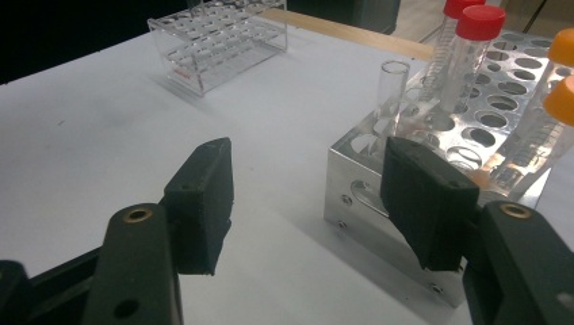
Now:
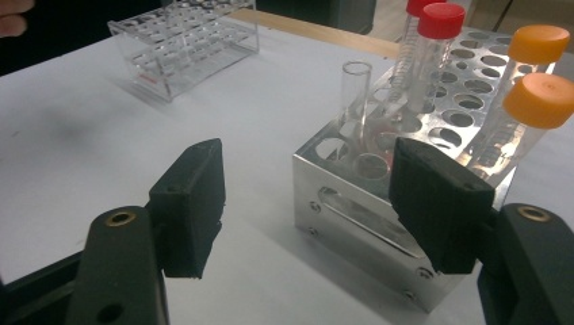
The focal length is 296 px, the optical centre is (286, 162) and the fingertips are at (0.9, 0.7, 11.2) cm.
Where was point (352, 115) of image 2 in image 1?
[385, 113]
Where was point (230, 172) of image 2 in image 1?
[261, 166]
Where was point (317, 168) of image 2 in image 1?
[352, 162]
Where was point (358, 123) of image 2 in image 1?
[391, 121]
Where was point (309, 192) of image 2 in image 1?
[342, 186]
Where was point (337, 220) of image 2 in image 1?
[368, 213]
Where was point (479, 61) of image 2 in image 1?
[514, 63]
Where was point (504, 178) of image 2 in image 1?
[539, 177]
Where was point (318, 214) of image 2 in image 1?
[349, 207]
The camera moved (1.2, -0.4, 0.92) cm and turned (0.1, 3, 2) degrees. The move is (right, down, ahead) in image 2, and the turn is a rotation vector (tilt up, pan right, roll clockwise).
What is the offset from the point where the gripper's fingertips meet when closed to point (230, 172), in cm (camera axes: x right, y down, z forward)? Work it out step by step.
Same point in image 1: (261, 166)
Lens distortion: small
Corrected for the turn = (261, 166) rotated by (-0.1, -3, -2) degrees = (245, 168)
Parallax in x = 245 - 230 = 15 px
Pixels from centre = 245 - 286 = -41 px
Depth = (focal length · move right - pixels from centre · move ahead) / parallax = (296 · 1.2 - (-41) · 0.92) / 15 = (355.2 - (-37.72)) / 15 = 392.92 / 15 = 26.2 cm
Right of the camera = (x - centre x) · depth / focal length = (230 - 286) · 26.2 / 296 = -5.0 cm
Down from the camera = (y - centre y) · depth / focal length = (172 - 162) · 26.2 / 296 = 0.9 cm
Offset = (right, down, depth) - fingertips = (-5.0, 0.9, 26.2) - (0.9, 0.7, 11.2) = (-5.9, 0.2, 15.0) cm
Would the fingertips close on that exact spot? no
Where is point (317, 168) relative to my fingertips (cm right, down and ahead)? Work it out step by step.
Same point in image 1: (352, 162)
Lens distortion: small
Corrected for the turn = (352, 162) rotated by (-0.1, -3, -2) degrees = (336, 161)
Parallax in x = 336 - 317 = 19 px
Pixels from centre = 336 - 286 = 50 px
Depth = (focal length · move right - pixels from centre · move ahead) / parallax = (296 · 1.2 - 50 · 0.92) / 19 = (355.2 - 46) / 19 = 309.2 / 19 = 16.3 cm
Right of the camera = (x - centre x) · depth / focal length = (317 - 286) · 16.3 / 296 = 1.7 cm
Down from the camera = (y - centre y) · depth / focal length = (168 - 162) · 16.3 / 296 = 0.3 cm
Offset = (right, down, depth) - fingertips = (1.7, 0.3, 16.3) - (0.9, 0.7, 11.2) = (0.8, -0.4, 5.1) cm
Would the fingertips close on that exact spot? no
